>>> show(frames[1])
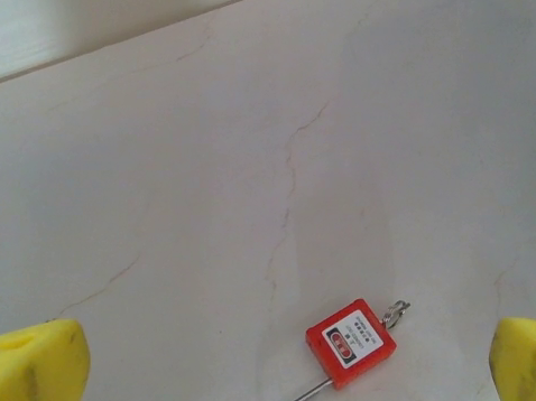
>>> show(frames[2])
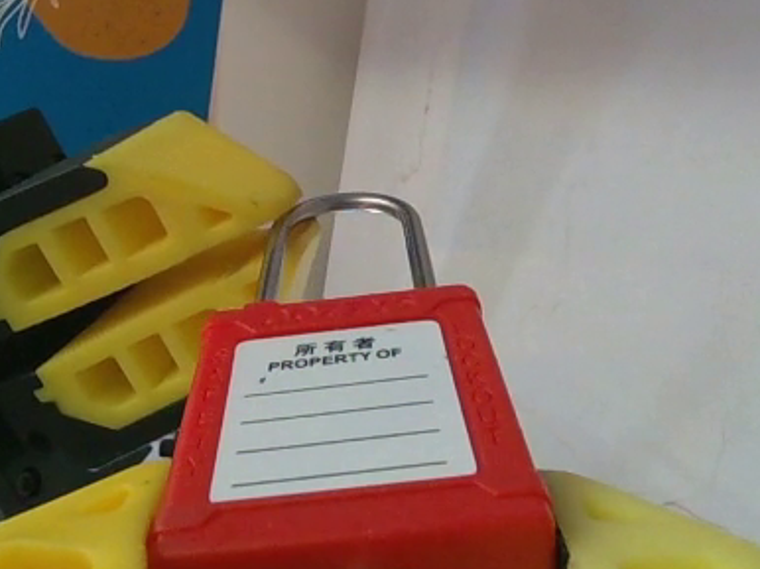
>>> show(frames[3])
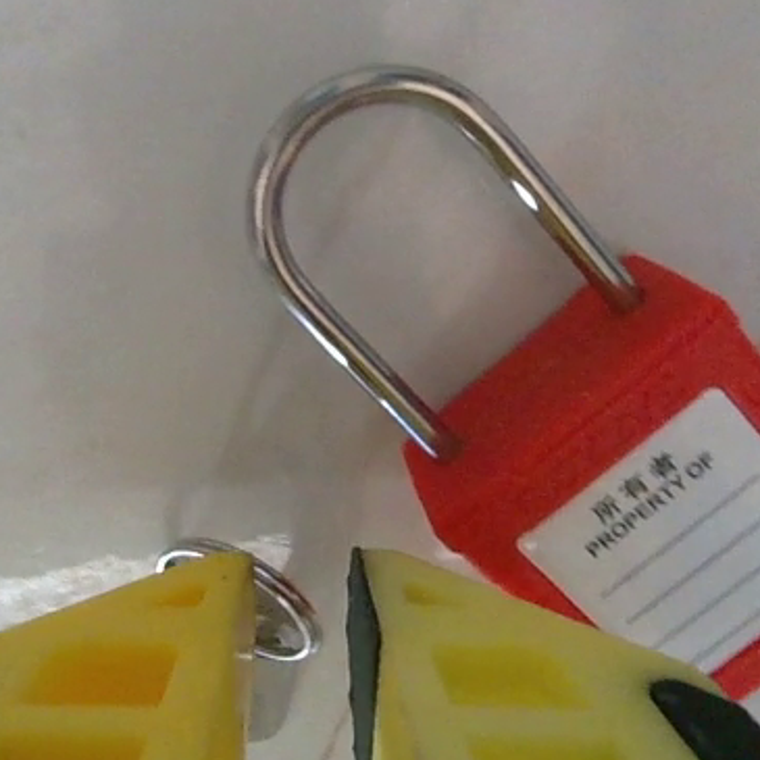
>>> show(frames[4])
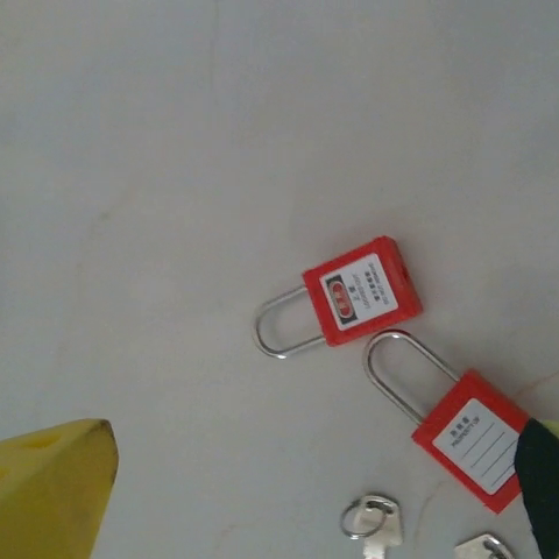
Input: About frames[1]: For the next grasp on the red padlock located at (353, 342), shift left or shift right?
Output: right
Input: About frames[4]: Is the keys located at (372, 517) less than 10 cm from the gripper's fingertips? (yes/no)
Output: no
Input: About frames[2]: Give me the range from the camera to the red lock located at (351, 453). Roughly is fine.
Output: approx. 8 cm
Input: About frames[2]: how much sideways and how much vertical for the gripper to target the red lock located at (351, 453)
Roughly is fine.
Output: 0 cm left, then 2 cm up
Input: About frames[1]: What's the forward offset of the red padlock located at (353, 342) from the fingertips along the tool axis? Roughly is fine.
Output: approx. 14 cm
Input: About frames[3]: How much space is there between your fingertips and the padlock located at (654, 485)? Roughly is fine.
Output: approx. 4 cm
